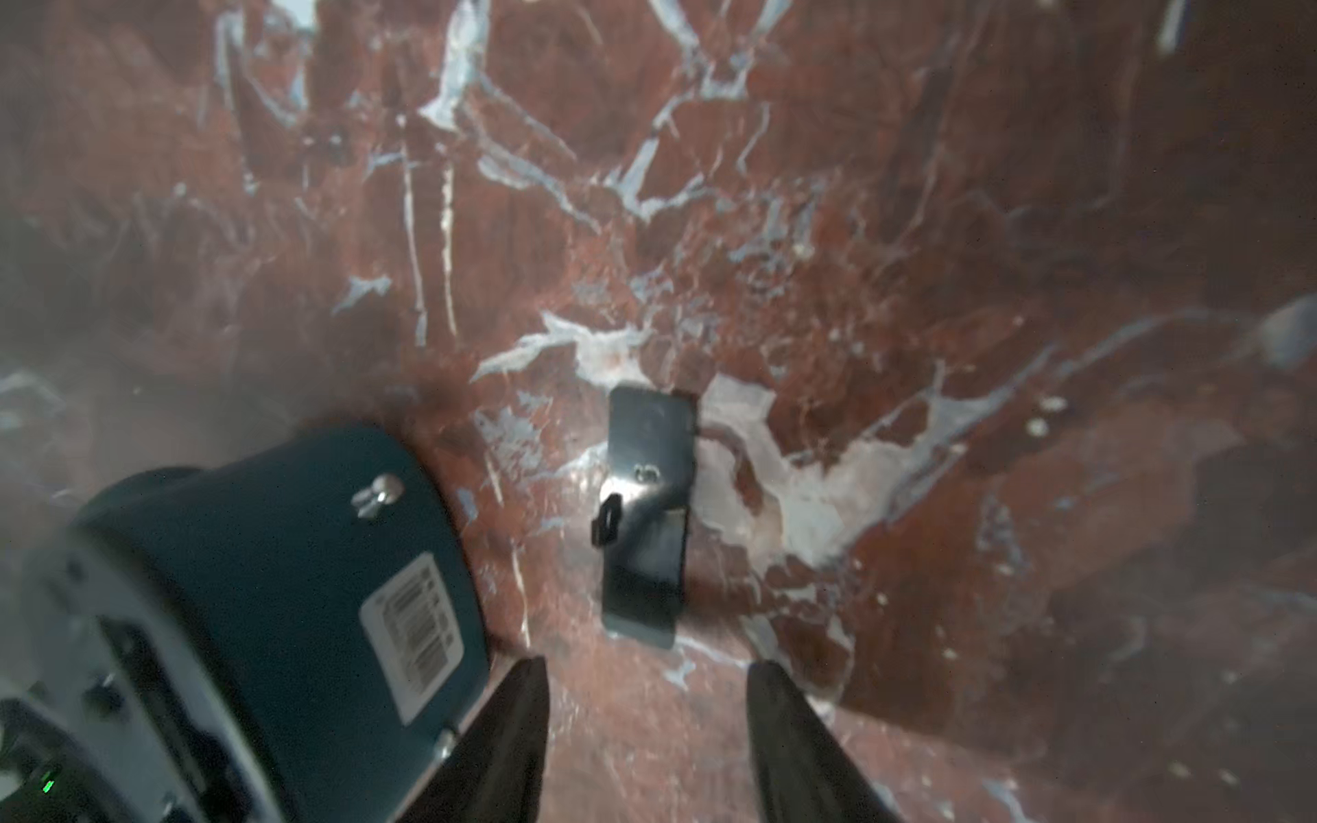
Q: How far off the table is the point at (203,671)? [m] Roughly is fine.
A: 0.05 m
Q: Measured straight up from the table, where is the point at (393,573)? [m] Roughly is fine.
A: 0.02 m
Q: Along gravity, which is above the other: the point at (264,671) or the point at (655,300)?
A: The point at (264,671)
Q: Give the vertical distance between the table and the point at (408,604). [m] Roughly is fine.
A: 0.02 m
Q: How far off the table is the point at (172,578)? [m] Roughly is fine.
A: 0.05 m
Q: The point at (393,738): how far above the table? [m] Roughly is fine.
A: 0.03 m
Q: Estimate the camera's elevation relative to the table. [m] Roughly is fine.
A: 0.08 m
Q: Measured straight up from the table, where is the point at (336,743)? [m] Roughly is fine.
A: 0.04 m
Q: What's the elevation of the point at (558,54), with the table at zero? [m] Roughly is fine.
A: 0.00 m
